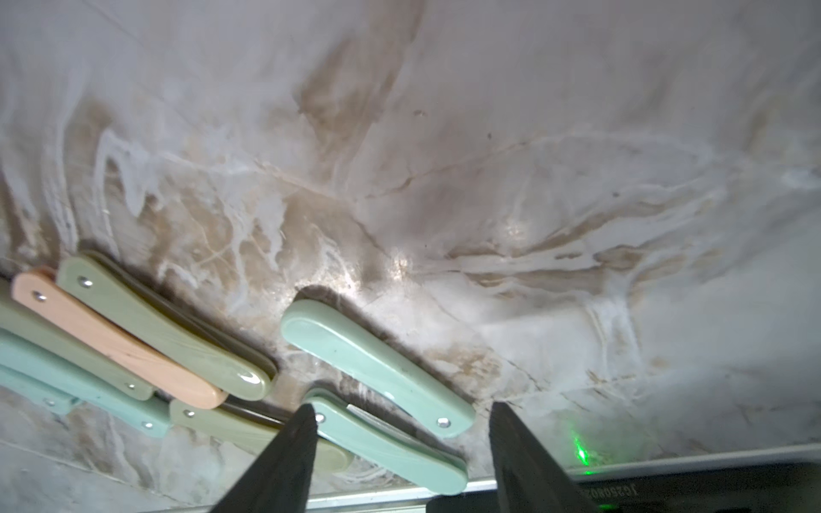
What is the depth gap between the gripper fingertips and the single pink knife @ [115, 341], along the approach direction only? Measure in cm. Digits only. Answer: 3.9
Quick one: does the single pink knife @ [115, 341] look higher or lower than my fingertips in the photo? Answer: higher
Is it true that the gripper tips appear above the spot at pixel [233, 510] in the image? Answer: yes
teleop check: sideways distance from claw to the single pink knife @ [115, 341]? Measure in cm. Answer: left: 13.5
